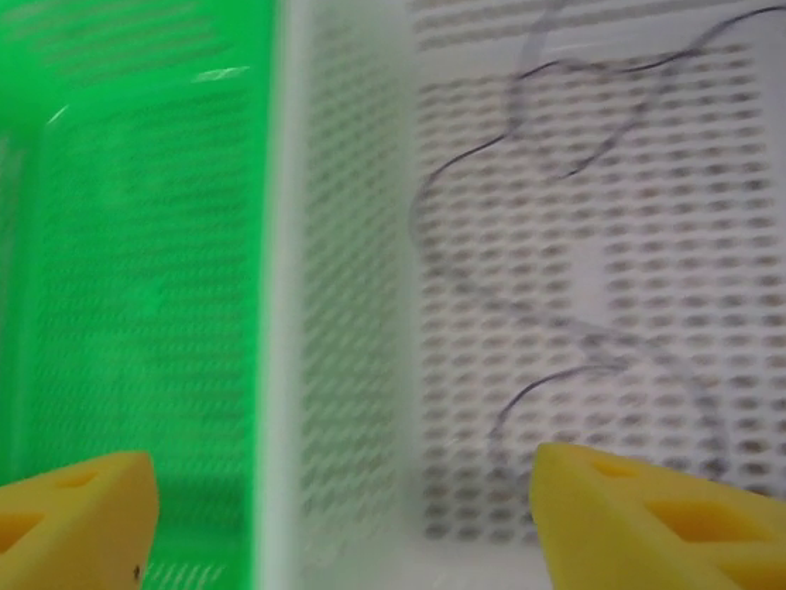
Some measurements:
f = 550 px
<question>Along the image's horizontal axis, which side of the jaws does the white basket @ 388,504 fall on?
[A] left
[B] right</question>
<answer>[B]</answer>
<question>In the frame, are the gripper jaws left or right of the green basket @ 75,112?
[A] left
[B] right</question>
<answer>[B]</answer>
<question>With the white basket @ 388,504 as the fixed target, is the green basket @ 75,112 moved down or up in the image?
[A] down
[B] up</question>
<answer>[A]</answer>
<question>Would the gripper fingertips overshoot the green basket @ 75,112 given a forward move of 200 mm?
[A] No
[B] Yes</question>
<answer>[A]</answer>
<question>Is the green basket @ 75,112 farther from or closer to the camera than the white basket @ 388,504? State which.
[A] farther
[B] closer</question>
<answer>[A]</answer>
